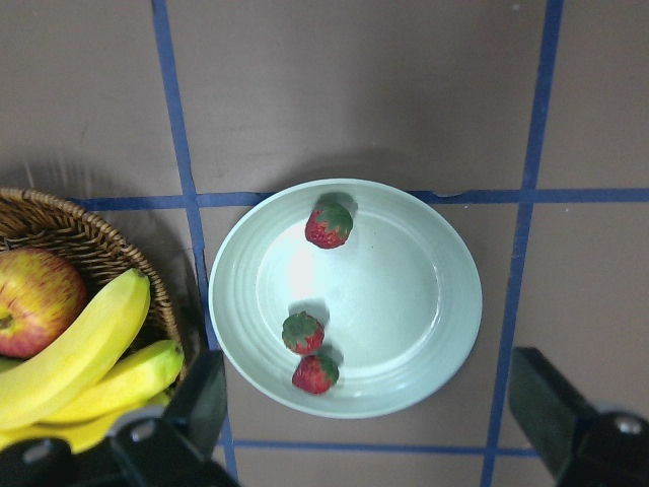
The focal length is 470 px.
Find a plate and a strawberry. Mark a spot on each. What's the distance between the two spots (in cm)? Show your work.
Plate: pixel (395, 294), depth ≈ 35.5 cm
Strawberry: pixel (330, 223), depth ≈ 30.9 cm
Offset in the image plane ≈ 7.1 cm
Depth offset = 35.5 − 30.9 = 4.6 cm
Straight-line distance = √(offset in the image plane² + depth offset²) = √(7.1² + 4.6²) = 8.5 cm
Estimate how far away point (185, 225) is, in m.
0.352
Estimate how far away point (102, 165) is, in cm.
33.9
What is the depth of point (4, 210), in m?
0.331
